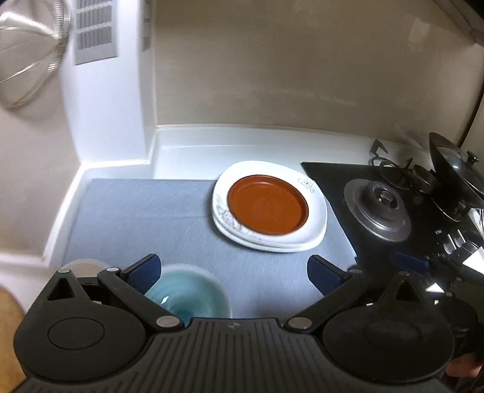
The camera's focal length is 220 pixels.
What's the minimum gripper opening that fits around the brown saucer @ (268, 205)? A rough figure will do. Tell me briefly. To fit around the brown saucer @ (268, 205), the fingers should spread 6 inches.
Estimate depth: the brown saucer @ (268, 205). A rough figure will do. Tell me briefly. The range from the camera to the brown saucer @ (268, 205) is 16 inches.
